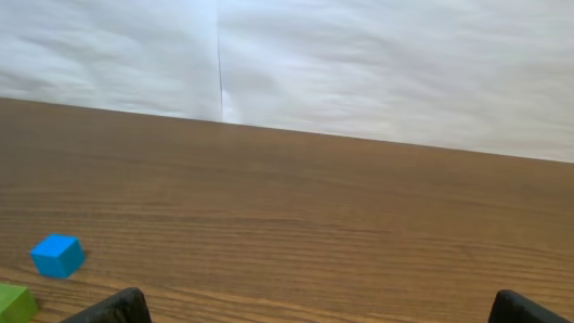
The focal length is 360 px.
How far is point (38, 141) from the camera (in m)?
0.532
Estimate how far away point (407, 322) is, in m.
0.305
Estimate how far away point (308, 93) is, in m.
0.603
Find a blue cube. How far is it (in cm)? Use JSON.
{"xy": [57, 256], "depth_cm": 30.5}
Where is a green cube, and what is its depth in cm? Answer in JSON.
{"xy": [5, 308], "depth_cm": 25.5}
